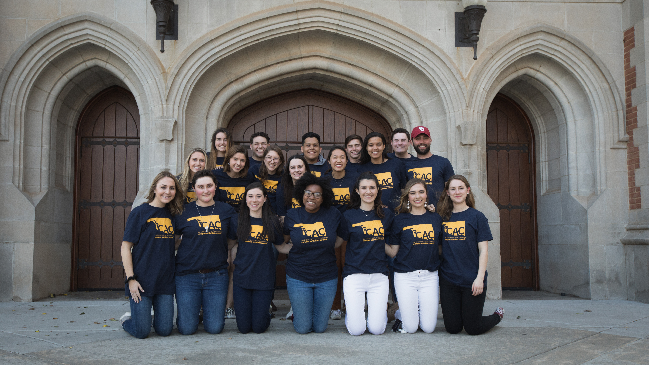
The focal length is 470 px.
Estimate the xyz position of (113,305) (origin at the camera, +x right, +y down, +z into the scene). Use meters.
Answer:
(-2.19, 1.28, 4.91)

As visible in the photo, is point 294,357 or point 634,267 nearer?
point 294,357

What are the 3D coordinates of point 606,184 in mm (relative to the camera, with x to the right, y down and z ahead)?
(3423, 22, 5750)

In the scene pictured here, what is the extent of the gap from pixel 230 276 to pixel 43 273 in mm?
2985

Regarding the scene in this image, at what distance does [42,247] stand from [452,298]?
4602 mm

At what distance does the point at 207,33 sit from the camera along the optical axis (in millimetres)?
5500

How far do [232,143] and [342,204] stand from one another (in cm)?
117

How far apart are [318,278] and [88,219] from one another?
13.2 feet

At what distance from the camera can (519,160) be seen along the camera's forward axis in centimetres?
666

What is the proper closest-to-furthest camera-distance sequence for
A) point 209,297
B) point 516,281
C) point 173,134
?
point 209,297 → point 173,134 → point 516,281

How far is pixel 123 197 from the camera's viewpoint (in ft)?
20.5

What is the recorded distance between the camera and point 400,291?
3.62 m

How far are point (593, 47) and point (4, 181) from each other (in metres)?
7.13

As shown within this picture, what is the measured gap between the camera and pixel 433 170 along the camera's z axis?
4.21m

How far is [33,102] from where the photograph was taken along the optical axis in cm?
564

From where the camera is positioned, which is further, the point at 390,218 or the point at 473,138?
the point at 473,138

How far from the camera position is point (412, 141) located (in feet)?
14.2

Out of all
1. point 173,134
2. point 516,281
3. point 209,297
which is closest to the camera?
point 209,297

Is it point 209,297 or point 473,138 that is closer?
point 209,297

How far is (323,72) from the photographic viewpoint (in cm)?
607

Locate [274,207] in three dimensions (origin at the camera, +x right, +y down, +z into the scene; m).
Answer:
(-0.44, 0.23, 4.23)

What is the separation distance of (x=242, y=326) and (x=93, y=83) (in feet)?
13.8

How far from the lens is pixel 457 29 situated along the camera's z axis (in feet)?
18.7
